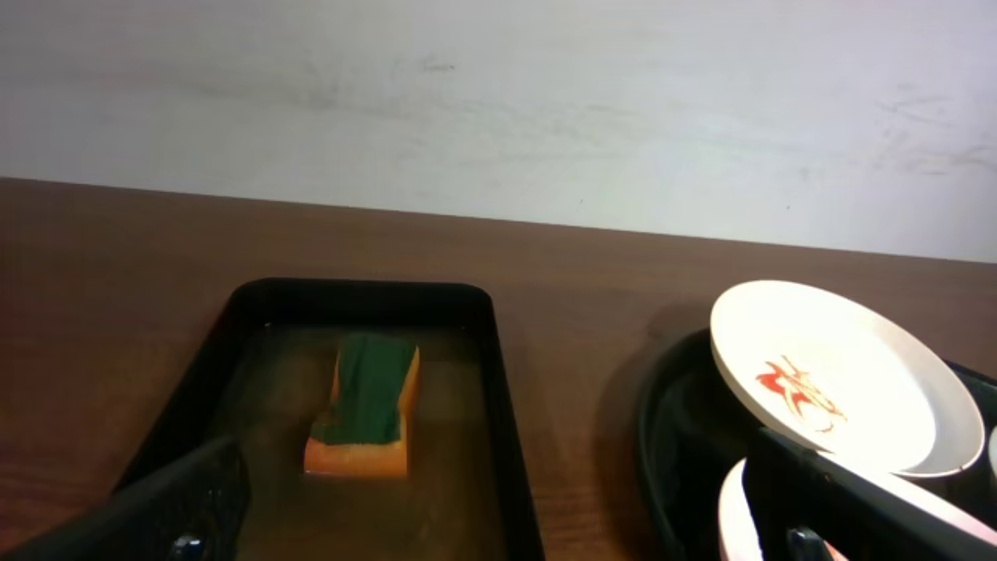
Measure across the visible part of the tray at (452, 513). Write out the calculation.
True size ~ 19.1 cm
Edges: (159, 419), (513, 419)
Size in pixels = 513 - 159 = 354 px
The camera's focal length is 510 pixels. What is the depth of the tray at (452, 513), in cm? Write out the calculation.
Depth = focal length * true size / size in pixels = 510 * 19.1 / 354 = 27.5 cm
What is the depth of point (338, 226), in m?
0.562
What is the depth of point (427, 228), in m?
0.584
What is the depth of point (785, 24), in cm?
53.3
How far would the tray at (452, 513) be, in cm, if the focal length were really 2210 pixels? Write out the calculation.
Depth = focal length * true size / size in pixels = 2210 * 19.1 / 354 = 119.2 cm
